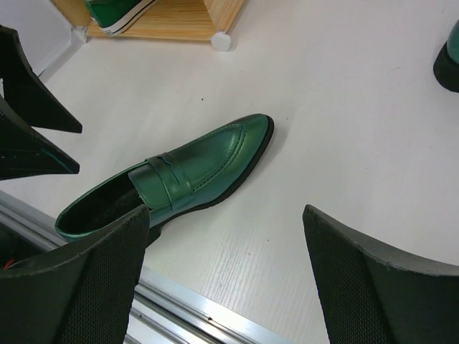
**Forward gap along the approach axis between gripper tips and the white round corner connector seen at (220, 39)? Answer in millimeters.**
Only counting the approach direction, the white round corner connector seen at (220, 39) is forward of the fingertip plane by 418 mm.

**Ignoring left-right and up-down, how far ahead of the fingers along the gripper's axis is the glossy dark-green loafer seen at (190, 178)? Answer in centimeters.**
Looking down the gripper's axis, the fingertips are behind the glossy dark-green loafer seen at (190, 178) by 13.2 cm.

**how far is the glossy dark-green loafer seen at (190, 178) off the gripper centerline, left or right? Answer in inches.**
The arm's lateral step to align the jaws with the glossy dark-green loafer seen at (190, 178) is 1.7 in to the left.

